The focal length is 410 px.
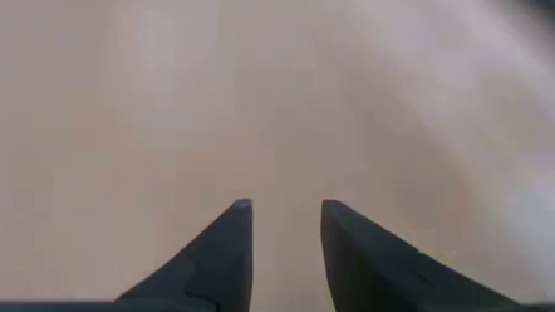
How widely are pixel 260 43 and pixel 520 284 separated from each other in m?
0.15

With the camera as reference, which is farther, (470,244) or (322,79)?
(322,79)

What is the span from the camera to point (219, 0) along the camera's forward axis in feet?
0.72

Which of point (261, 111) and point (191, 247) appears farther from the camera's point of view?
point (261, 111)

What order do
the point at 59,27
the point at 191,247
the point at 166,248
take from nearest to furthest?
1. the point at 191,247
2. the point at 166,248
3. the point at 59,27

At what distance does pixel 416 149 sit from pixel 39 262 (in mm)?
153

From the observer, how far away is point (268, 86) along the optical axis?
7.21 inches

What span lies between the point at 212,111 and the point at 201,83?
0.02m

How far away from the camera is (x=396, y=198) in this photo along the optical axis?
0.526 feet

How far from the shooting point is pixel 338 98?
0.19m

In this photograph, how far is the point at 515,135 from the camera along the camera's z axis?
0.21 meters

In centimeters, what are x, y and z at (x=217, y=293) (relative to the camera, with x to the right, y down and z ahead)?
(-0.9, 2.0, 5.9)

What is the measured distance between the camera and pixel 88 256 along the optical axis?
10.9cm

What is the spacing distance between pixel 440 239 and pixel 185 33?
14.4 cm

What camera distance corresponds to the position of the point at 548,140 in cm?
22.2

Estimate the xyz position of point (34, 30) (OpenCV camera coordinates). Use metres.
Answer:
(-0.103, -0.053, 0.162)

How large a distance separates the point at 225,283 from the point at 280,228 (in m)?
0.07

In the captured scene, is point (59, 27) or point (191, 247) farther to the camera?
point (59, 27)

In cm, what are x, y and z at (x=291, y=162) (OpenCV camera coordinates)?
(0.5, 0.3, 15.6)

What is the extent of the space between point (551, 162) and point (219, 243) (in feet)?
0.66

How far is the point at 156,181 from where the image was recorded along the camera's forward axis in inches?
5.20

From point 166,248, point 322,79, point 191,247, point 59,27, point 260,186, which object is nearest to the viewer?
point 191,247

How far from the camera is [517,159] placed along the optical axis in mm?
203
